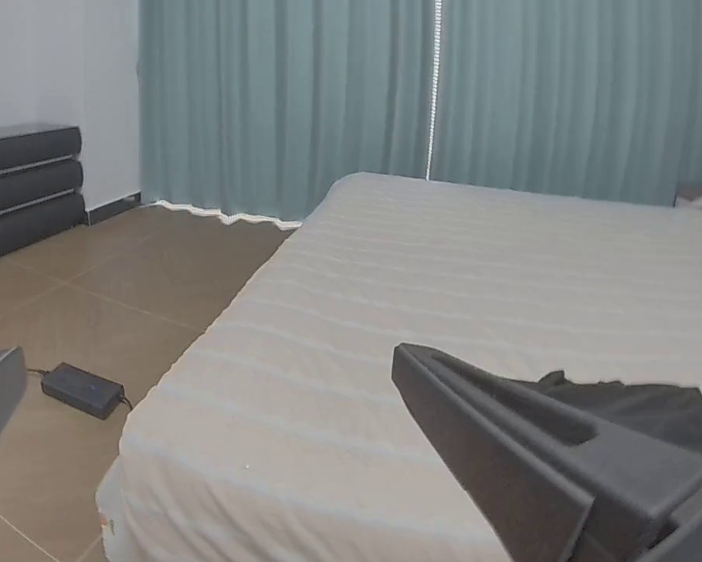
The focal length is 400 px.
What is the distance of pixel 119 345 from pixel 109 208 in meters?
1.209

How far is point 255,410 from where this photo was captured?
45.6cm

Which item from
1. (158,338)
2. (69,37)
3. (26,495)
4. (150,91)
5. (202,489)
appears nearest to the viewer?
(202,489)

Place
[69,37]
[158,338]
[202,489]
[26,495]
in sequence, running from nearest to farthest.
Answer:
[202,489] < [26,495] < [158,338] < [69,37]

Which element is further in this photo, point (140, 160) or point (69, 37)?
point (140, 160)

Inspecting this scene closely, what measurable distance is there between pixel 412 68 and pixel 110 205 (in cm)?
176.8

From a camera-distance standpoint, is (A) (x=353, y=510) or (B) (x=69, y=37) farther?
(B) (x=69, y=37)

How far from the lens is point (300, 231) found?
0.985 m

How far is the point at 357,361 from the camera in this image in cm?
56.2

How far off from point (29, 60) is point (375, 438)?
2184mm

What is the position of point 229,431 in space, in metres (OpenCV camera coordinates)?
(-0.119, 0.166, 0.424)

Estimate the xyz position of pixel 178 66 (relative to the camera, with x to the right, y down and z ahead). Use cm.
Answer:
(-91.6, -117.9, 185.6)

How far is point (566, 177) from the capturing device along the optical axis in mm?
1888

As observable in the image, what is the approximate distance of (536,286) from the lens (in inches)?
32.80

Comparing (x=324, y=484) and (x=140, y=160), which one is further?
(x=140, y=160)

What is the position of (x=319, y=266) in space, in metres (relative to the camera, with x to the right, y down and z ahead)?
(-0.061, -0.027, 0.807)

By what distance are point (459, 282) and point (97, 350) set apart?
3.258 ft

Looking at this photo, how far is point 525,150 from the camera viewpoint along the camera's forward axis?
6.073 ft

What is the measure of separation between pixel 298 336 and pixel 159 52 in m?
2.062

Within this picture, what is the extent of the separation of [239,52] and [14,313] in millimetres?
1645

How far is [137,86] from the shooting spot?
188.4cm

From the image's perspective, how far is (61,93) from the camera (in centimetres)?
146.7

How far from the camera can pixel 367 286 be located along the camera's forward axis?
2.496 feet
